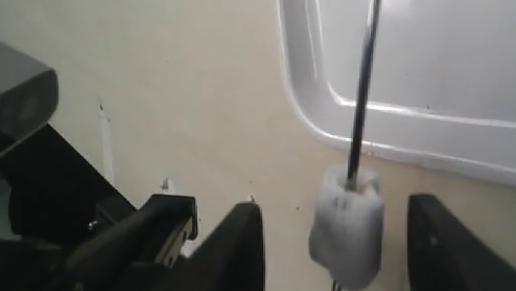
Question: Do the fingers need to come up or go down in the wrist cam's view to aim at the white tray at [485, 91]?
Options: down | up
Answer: up

